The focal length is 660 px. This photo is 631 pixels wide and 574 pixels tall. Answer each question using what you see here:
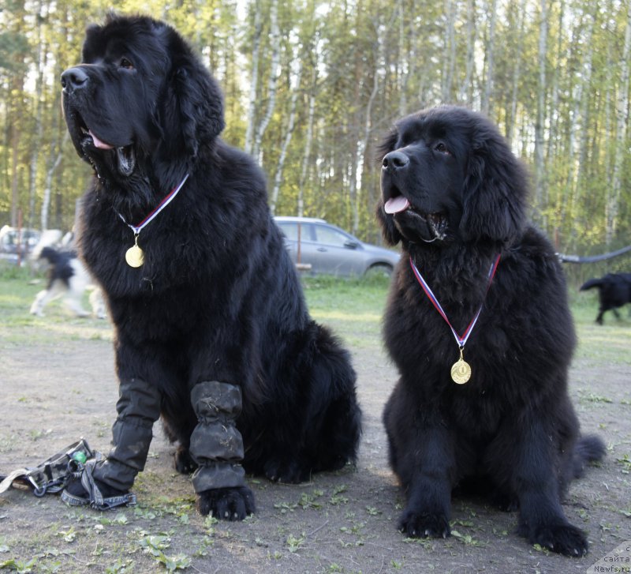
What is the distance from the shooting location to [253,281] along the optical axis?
9.65 ft

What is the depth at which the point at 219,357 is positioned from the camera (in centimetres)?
279

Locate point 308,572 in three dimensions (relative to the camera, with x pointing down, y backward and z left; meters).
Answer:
(0.98, -2.25, 0.03)

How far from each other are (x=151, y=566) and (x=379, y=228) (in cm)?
173

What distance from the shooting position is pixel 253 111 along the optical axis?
17.0 metres

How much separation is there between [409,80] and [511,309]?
2288 cm

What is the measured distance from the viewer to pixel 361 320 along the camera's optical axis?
406 inches

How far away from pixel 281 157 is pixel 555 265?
19579 mm

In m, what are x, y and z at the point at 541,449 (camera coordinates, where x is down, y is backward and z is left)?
(0.66, -2.67, -0.92)

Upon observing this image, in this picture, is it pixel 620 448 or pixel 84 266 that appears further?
pixel 620 448

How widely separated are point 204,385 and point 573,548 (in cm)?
157

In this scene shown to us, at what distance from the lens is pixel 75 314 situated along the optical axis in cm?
1077

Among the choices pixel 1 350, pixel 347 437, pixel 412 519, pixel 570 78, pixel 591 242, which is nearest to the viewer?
pixel 412 519

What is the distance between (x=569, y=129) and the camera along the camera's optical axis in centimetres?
2419

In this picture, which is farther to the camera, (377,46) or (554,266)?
(377,46)

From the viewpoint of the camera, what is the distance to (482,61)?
28.3m

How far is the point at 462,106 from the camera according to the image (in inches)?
119

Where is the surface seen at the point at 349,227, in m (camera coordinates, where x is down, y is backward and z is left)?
(-2.28, -25.30, -1.29)

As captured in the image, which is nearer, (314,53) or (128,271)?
(128,271)

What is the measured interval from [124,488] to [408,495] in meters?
1.23

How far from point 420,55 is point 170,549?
974 inches

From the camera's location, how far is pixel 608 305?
12.1 metres

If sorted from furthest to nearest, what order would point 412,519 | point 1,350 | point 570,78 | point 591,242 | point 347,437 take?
1. point 570,78
2. point 591,242
3. point 1,350
4. point 347,437
5. point 412,519
